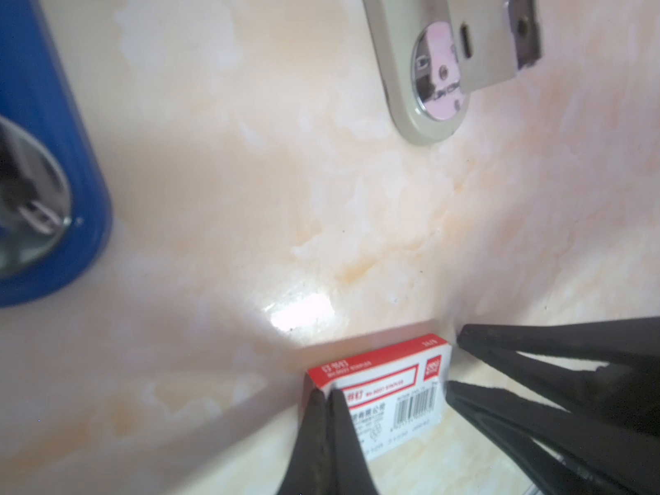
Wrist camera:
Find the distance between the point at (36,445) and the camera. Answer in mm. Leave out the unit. 65
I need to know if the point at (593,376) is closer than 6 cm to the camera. No
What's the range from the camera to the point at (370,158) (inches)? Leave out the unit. 3.9
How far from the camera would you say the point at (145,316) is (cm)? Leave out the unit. 7.3
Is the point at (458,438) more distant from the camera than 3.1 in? Yes
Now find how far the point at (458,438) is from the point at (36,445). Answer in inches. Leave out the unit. 7.5
